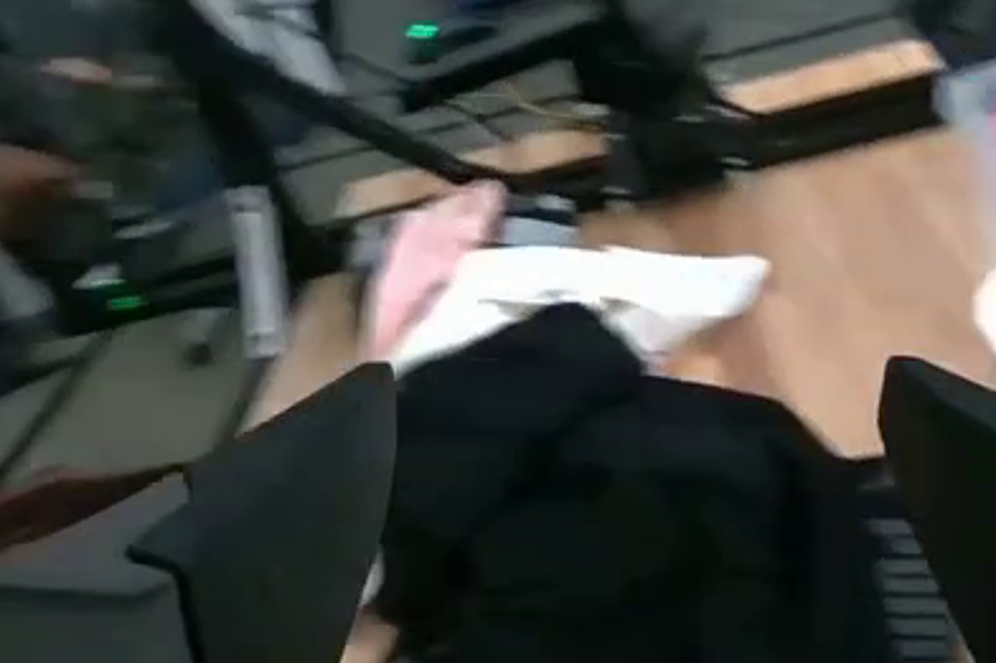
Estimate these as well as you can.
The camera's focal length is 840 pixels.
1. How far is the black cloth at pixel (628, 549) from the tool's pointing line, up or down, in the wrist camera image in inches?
7.8 down
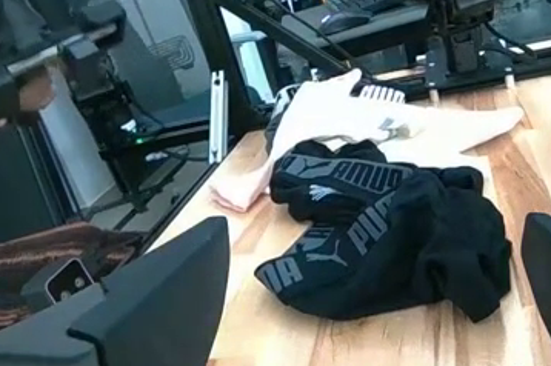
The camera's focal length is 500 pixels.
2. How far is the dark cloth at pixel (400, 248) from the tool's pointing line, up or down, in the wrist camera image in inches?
5.1 down
